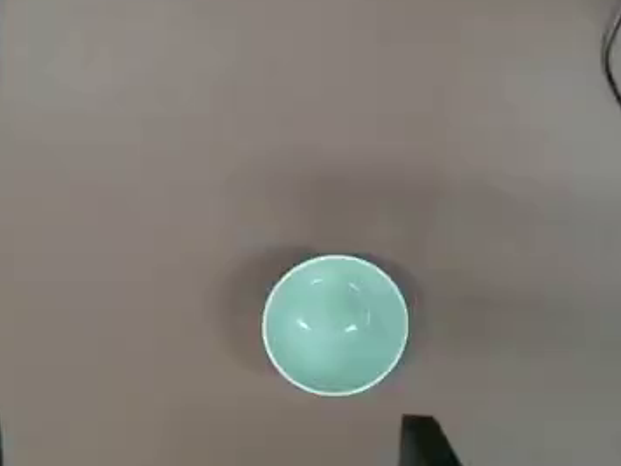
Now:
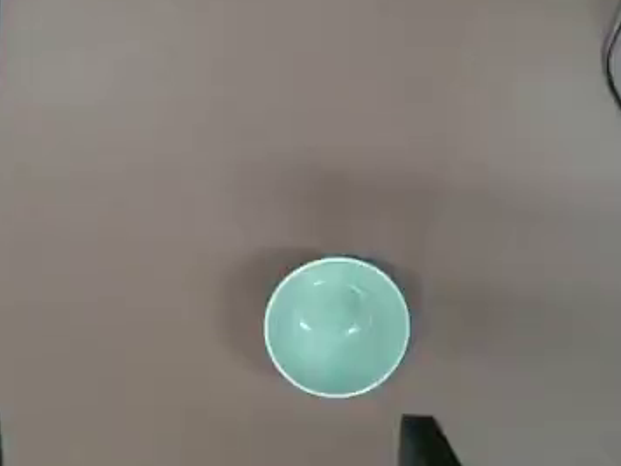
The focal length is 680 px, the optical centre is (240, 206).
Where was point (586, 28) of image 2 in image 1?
[586, 25]
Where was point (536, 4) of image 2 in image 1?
[534, 0]
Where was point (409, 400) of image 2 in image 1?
[409, 399]
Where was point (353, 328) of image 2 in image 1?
[351, 326]
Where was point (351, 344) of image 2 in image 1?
[349, 342]
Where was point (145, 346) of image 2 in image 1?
[143, 345]
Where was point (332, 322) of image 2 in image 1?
[330, 320]
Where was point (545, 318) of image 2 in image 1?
[545, 316]
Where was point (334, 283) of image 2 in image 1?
[331, 281]
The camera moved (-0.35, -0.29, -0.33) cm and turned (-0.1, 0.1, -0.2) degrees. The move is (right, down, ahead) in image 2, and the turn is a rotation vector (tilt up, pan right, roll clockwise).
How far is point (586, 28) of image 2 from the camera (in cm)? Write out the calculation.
Match in image 1: (586, 25)
Lens distortion: small
With the camera's turn undone = (586, 25) rotated by (0.1, -0.1, 0.2) degrees = (585, 25)
Parallax in y = 25 - 28 = -3 px, too small to triangulate
Estimated depth ≈ 57.9 cm
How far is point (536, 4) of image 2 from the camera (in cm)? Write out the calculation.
Match in image 1: (534, 0)
Lens distortion: small
With the camera's turn undone = (534, 0) rotated by (0.1, -0.1, 0.2) degrees = (533, 0)
Parallax in y = 0 - 4 = -4 px, too small to triangulate
Estimated depth ≈ 57.7 cm
